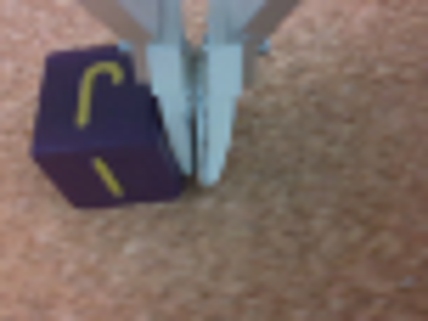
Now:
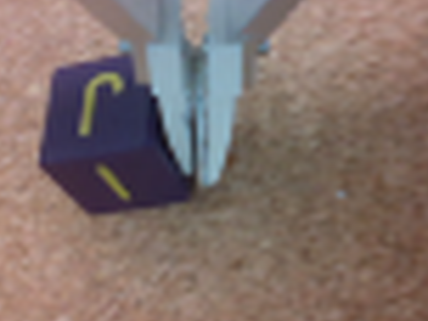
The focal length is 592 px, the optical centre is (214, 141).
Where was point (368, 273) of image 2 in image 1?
out of view
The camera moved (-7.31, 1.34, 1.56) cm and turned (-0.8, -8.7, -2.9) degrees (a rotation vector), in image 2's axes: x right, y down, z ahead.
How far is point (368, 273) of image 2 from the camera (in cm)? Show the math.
Same point in image 1: out of view, so can't triangulate
Depth ≈ 15.7 cm
